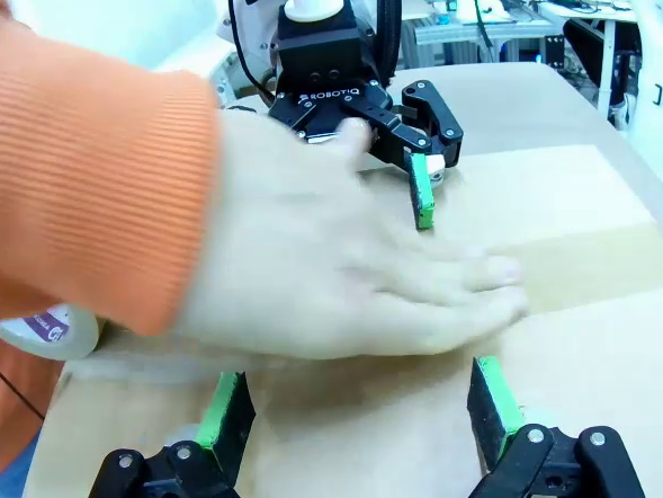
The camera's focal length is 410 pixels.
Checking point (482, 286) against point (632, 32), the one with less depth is point (482, 286).
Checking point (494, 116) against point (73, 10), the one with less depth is point (494, 116).
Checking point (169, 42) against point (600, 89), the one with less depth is point (600, 89).
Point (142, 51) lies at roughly 1.8 m from the camera.
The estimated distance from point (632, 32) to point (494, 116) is 1.4 m.
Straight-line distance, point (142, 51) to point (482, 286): 2.2 m.
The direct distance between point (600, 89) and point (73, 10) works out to 2.3 m.
